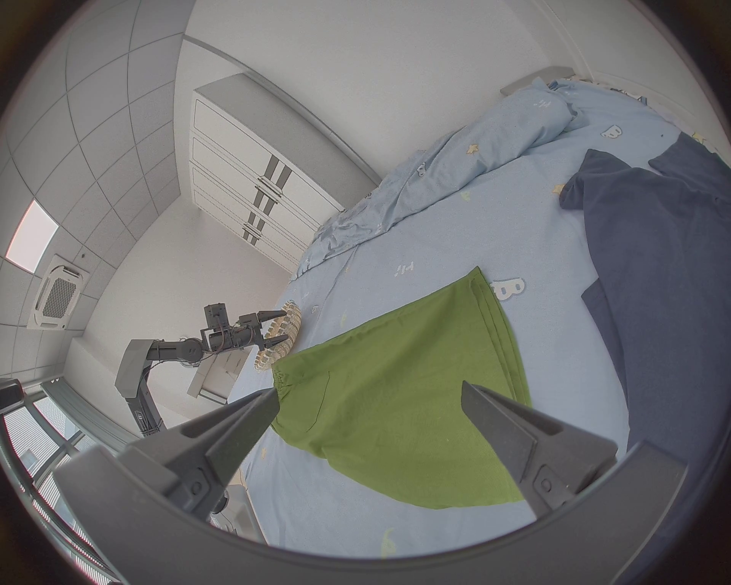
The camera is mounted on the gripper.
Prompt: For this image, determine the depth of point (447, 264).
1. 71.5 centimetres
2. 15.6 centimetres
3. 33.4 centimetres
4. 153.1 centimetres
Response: 3

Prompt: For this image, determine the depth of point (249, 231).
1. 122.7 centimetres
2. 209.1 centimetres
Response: 2

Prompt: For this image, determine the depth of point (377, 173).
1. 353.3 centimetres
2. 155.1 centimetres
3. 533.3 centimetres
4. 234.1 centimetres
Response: 2

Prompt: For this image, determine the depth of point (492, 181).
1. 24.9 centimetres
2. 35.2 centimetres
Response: 2

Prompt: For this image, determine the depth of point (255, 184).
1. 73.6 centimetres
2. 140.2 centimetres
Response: 2

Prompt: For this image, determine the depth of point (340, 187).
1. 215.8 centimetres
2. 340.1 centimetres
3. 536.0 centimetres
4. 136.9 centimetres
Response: 4

